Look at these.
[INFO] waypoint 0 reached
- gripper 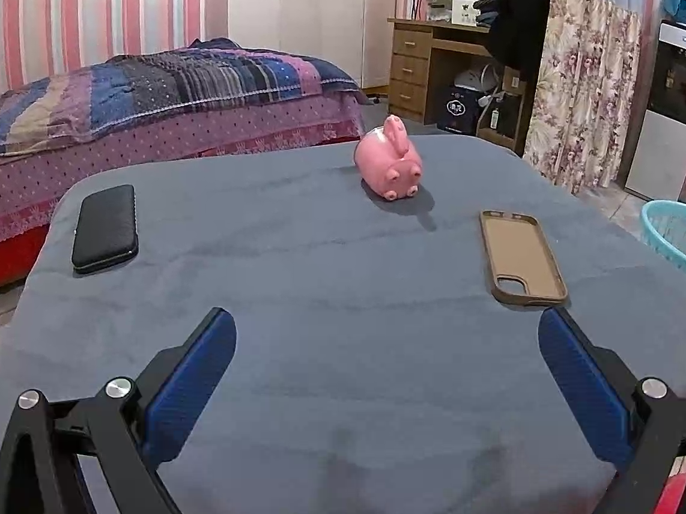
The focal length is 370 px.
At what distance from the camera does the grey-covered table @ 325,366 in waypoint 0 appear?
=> 9.5 inches.
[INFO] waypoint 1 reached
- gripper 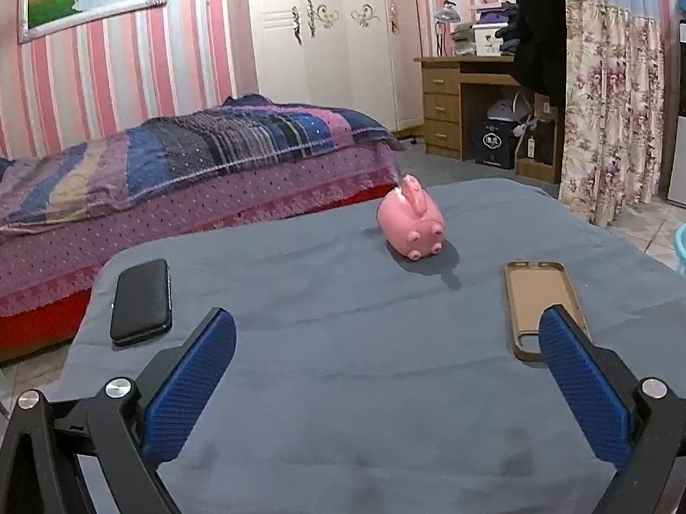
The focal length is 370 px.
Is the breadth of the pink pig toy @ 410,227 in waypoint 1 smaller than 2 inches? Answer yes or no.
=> No.
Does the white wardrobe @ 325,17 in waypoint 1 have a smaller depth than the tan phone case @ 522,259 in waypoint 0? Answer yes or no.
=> No.
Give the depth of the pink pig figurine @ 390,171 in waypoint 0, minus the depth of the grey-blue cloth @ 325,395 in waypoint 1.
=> 6.3 inches.
